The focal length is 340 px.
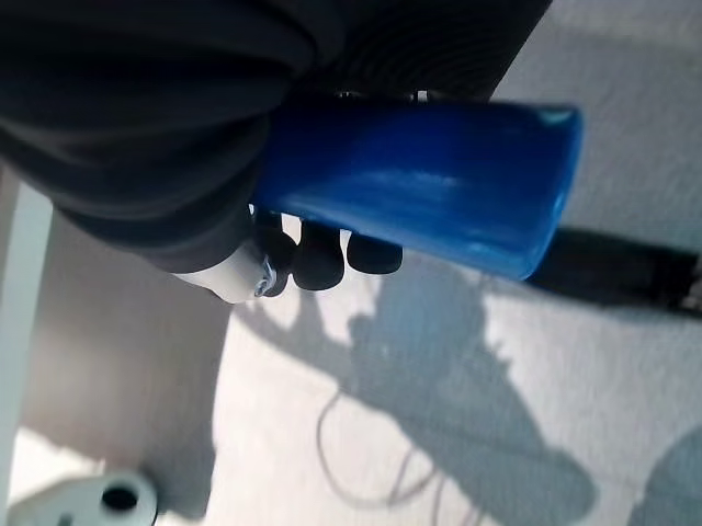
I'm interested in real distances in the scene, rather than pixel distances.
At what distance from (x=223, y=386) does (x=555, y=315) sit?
370 millimetres

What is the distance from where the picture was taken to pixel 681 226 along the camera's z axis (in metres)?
0.316

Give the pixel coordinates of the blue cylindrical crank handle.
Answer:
[439,184]

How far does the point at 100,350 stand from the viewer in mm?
397

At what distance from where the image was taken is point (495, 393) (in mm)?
367

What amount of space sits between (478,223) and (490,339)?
13.12 inches

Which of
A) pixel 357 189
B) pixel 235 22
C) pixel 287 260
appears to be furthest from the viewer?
pixel 287 260

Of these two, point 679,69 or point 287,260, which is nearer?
point 287,260

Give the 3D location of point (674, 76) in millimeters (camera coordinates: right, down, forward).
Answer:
(316, -190, 318)

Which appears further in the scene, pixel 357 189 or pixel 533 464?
pixel 533 464

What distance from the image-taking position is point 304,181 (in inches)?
3.56

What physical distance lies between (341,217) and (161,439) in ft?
1.301

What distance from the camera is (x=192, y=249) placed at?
0.076 m

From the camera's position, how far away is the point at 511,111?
0.074 metres

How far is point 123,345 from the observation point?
0.389 metres

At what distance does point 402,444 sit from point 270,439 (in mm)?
151

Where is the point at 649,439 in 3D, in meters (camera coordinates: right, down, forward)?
(0.298, 0.151, 0.327)

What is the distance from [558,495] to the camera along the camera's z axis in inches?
13.73
